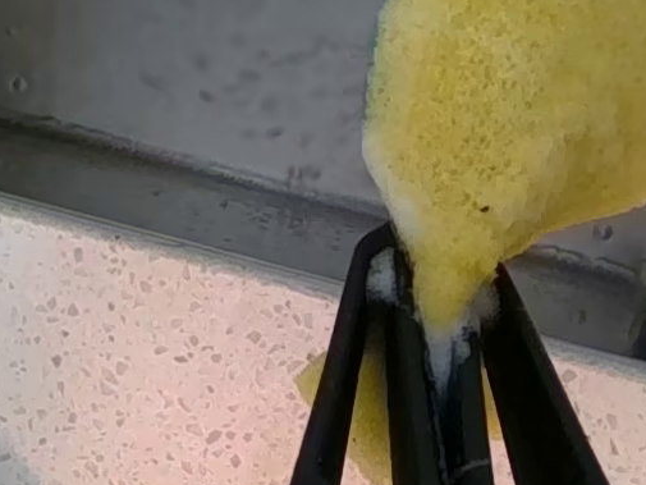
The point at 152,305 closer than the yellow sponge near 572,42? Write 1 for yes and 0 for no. 0
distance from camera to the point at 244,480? About 27.5 cm.
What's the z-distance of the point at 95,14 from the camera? About 49.2 cm.
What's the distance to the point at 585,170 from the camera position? About 10.5 cm.
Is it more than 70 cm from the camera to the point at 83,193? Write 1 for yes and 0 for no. 0
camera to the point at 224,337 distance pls About 27.1 cm.
